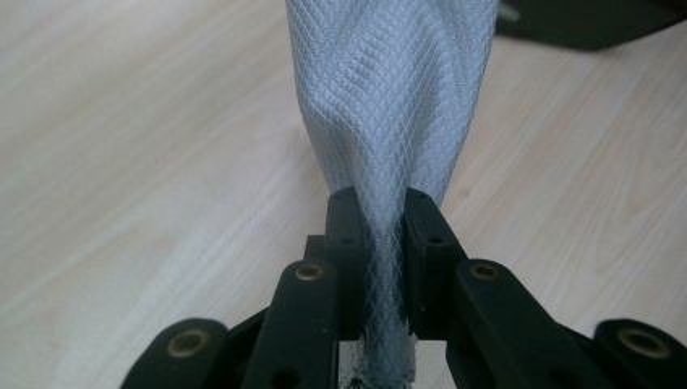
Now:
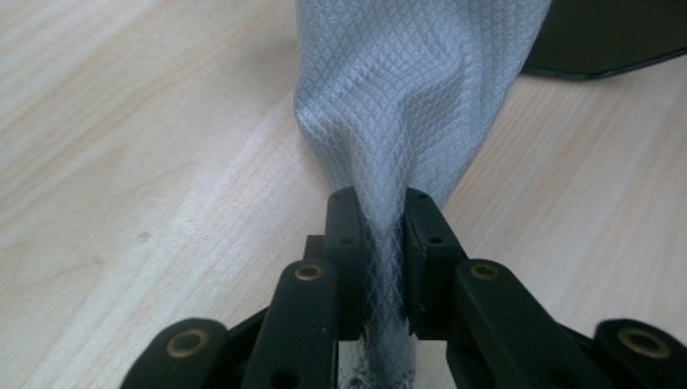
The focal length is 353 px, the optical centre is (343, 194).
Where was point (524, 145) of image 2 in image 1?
[546, 90]
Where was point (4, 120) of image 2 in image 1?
[236, 48]
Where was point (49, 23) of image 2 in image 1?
out of view
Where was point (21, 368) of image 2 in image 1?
[253, 185]
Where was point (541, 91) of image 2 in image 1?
[557, 60]
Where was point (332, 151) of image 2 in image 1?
moved
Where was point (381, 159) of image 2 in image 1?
moved
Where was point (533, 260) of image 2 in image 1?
[552, 158]
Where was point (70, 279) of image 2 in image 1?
[277, 140]
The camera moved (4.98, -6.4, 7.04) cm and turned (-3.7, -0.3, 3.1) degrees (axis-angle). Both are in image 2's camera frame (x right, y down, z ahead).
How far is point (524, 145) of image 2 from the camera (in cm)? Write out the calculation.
Match in image 1: (546, 90)
Lens distortion: small
With the camera's turn undone = (546, 90) rotated by (3.7, 0.3, -3.1) degrees = (546, 53)
Shift in y = 53 - 145 = -92 px
Pixels from centre = 53 - 194 = -141 px
Depth = (focal length × move down - pixels from centre × move ahead) / shift = (353 × (-6.4) - (-141) × 7.04) / (-92) = (-2259.2 - (-992.64)) / (-92) = -1266.56 / (-92) = 13.8 cm
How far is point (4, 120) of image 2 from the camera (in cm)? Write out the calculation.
Match in image 1: (236, 48)
Lens distortion: small
With the camera's turn undone = (236, 48) rotated by (3.7, 0.3, -3.1) degrees = (226, 27)
Shift in x = 226 - 4 = 222 px
Pixels from centre = 226 - 343 = -117 px
Depth = (focal length × move right - pixels from centre × move ahead) / shift = (353 × 4.98 - (-117) × 7.04) / 222 = (1757.94 - (-823.68)) / 222 = 2581.62 / 222 = 11.6 cm
